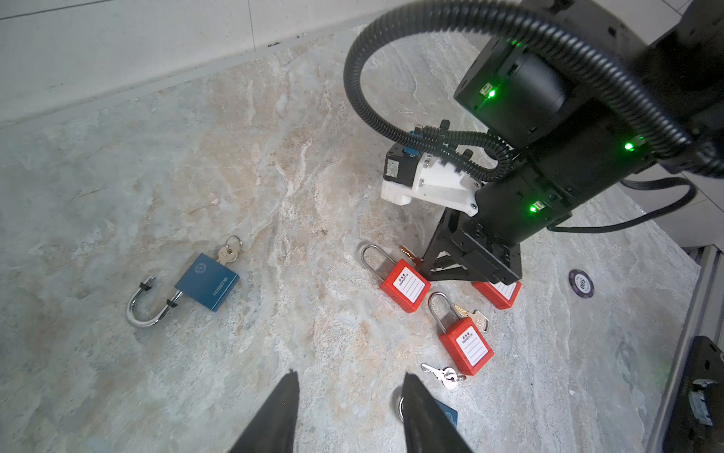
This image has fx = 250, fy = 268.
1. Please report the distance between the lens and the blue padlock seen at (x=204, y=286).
That's 24.6 cm.
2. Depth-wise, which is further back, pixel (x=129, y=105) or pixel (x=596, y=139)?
pixel (x=129, y=105)
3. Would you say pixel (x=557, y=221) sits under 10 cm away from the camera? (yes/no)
No.
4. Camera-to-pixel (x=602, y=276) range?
38.9 cm, roughly.
